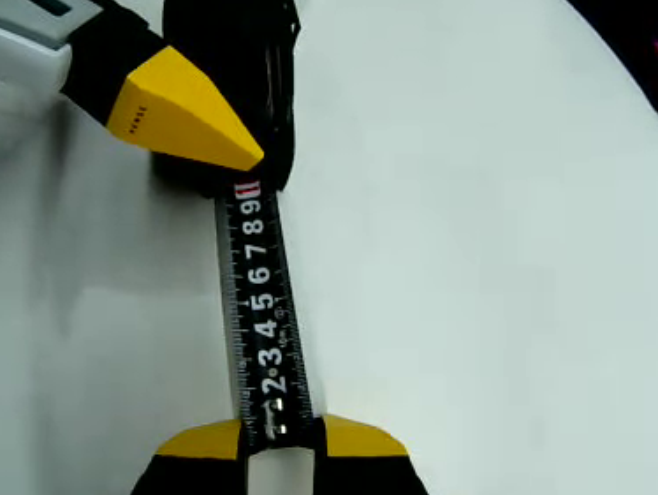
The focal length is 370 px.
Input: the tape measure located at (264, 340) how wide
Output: The tape measure located at (264, 340) has a width of 0.9in.
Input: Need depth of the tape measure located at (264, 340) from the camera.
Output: The tape measure located at (264, 340) sits 4.7in from the camera.
